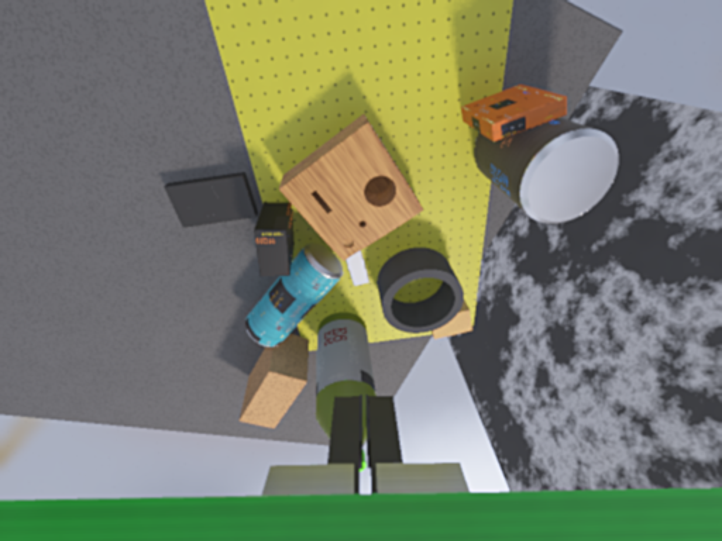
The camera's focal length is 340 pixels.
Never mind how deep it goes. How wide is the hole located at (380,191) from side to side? 31 millimeters
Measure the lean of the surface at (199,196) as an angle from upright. 90 degrees
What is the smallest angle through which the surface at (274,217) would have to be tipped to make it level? 90 degrees
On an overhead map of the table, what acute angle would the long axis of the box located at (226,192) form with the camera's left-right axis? 7 degrees
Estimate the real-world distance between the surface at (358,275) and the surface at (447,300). 114 millimeters
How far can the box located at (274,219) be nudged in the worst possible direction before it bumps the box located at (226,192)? 7 millimeters
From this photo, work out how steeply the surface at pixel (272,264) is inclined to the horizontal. 0 degrees
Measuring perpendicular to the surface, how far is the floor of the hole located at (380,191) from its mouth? 34 millimeters
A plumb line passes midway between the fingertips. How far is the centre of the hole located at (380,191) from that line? 50 millimeters
